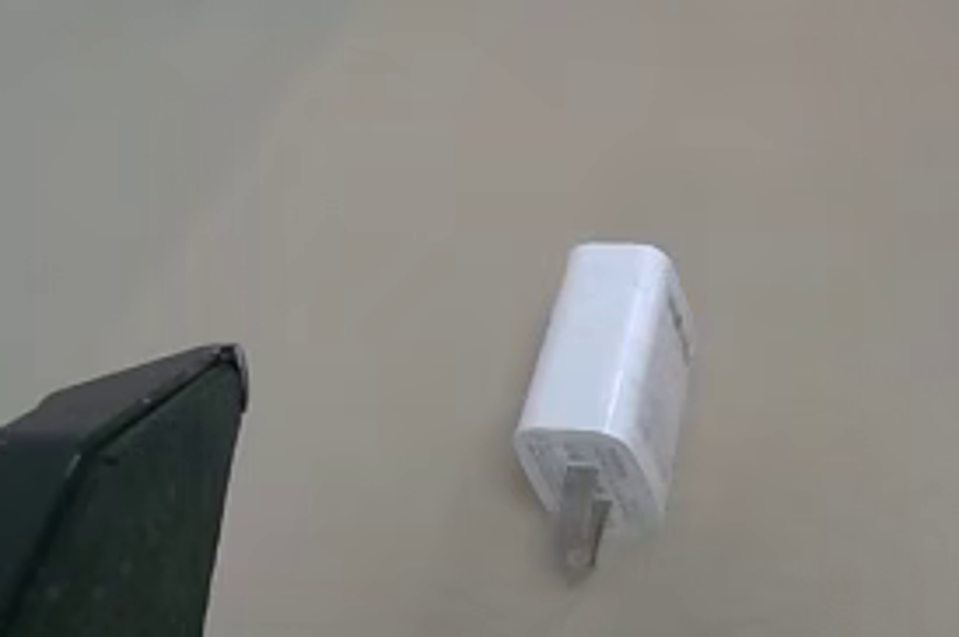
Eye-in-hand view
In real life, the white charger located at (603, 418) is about 2.5 inches long.
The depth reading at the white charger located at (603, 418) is 9.8 inches.
